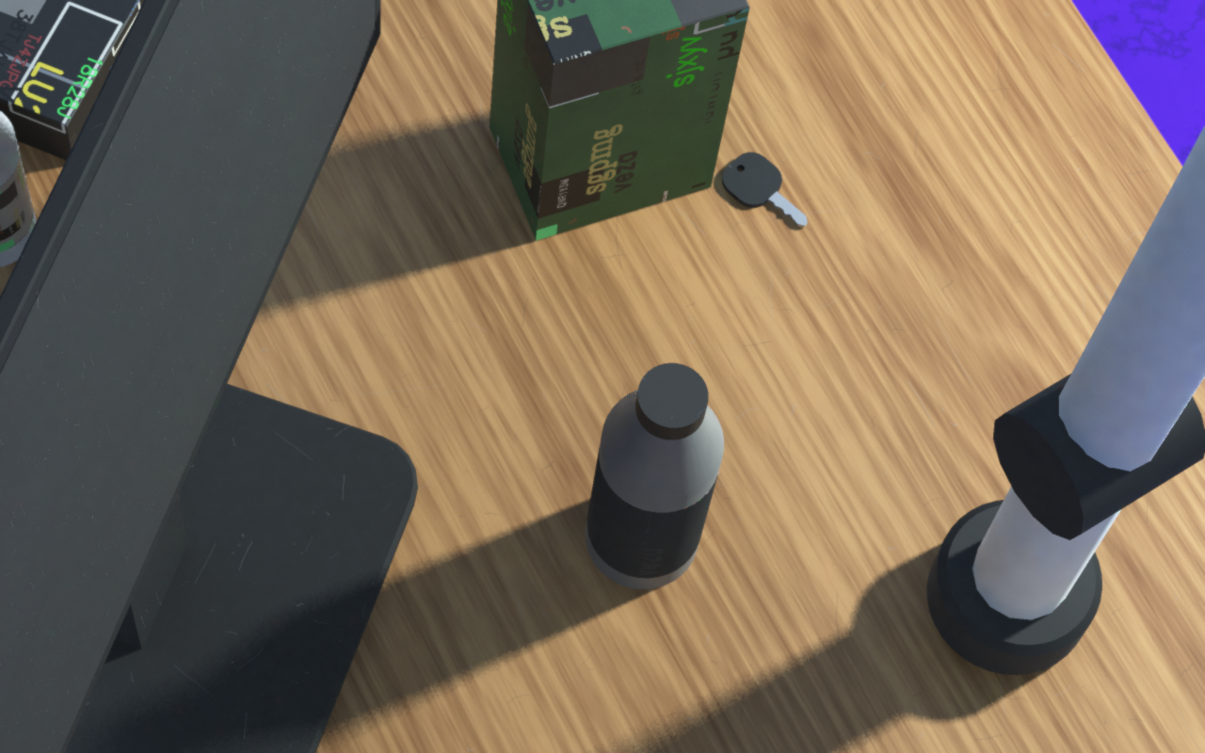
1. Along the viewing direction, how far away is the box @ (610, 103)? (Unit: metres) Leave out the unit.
1.28
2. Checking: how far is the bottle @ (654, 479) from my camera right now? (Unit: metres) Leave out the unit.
1.20
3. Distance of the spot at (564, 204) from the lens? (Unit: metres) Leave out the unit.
1.36
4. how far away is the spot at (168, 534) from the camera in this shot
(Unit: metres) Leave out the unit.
1.24
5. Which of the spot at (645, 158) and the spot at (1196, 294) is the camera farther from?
spot at (645, 158)
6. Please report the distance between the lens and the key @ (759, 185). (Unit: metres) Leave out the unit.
1.40
